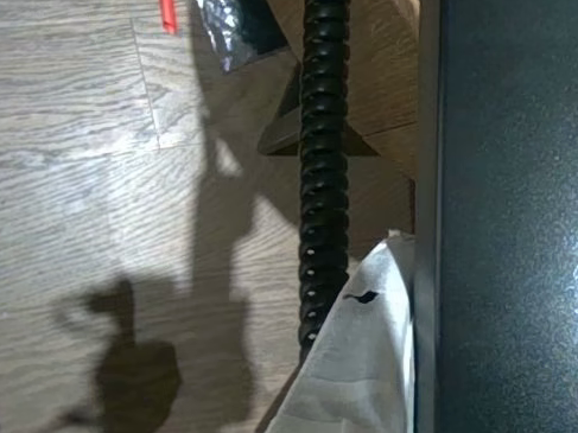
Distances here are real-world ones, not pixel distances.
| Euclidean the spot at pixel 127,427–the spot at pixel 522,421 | 82.2 cm |
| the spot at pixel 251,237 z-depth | 88.6 cm |
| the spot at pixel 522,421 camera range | 8.8 cm |
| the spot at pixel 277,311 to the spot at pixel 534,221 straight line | 80.6 cm |
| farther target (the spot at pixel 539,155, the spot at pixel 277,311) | the spot at pixel 277,311 |
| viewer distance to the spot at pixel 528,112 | 9.4 cm |
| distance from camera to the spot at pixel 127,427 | 86.0 cm |
